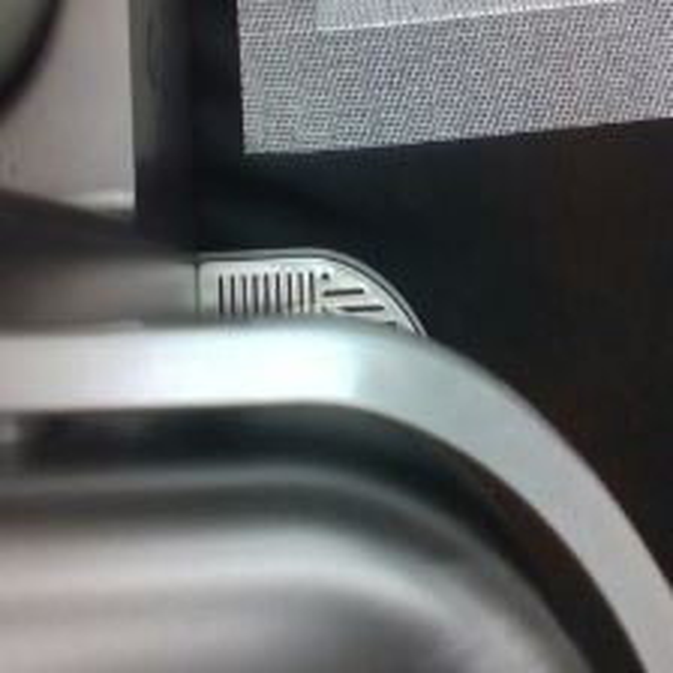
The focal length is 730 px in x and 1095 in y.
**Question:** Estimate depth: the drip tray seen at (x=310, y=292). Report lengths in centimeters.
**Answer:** around 36.7 cm

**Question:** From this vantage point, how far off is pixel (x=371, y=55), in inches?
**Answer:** around 15.3 in

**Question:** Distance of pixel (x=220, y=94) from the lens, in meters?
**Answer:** around 0.385 m

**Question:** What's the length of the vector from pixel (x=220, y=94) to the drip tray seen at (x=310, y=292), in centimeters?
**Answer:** around 8.6 cm

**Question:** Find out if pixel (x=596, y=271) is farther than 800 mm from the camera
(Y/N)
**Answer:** N

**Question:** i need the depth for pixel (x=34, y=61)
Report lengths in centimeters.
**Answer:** around 25.2 cm

